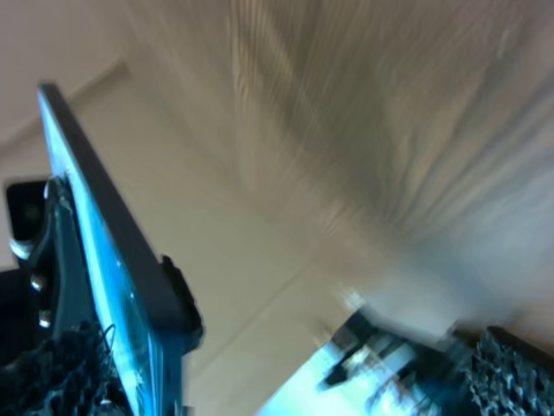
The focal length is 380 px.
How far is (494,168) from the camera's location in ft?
0.609

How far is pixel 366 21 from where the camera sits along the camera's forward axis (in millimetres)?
182

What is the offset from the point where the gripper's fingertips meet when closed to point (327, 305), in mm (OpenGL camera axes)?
(109, -185, -743)

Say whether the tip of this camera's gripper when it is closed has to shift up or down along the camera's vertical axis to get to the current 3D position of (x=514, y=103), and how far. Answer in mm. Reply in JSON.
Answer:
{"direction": "up", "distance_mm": 78}

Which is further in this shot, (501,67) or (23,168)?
(23,168)

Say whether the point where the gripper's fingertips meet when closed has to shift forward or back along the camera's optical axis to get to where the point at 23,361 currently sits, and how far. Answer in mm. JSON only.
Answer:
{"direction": "back", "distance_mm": 22}

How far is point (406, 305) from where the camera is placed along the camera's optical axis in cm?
51.0

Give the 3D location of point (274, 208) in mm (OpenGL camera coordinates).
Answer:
(-4, -1, -724)

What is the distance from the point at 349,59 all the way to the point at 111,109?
0.783 m

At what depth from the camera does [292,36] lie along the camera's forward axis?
0.241 m

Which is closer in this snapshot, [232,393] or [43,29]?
[43,29]

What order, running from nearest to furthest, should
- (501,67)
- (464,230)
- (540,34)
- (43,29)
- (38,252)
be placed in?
(540,34)
(501,67)
(38,252)
(464,230)
(43,29)

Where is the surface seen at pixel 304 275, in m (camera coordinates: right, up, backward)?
(0.062, -0.152, -0.842)

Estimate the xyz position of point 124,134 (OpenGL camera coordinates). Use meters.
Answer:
(-0.339, 0.163, -0.851)

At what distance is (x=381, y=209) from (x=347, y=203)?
0.062m

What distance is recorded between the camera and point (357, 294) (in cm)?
72.4

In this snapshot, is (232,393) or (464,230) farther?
(232,393)

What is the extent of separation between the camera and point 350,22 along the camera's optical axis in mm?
192

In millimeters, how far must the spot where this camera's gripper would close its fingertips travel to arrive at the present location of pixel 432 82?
145

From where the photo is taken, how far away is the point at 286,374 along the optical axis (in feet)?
2.616

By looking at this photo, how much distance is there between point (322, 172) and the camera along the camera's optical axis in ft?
1.256

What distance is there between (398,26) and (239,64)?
0.201 m

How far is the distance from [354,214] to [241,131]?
0.642 ft

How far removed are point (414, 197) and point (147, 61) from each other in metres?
0.536

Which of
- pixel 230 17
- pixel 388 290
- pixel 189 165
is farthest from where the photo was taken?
pixel 189 165

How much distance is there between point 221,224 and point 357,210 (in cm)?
49.6

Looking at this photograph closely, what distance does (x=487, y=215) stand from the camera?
0.218 metres
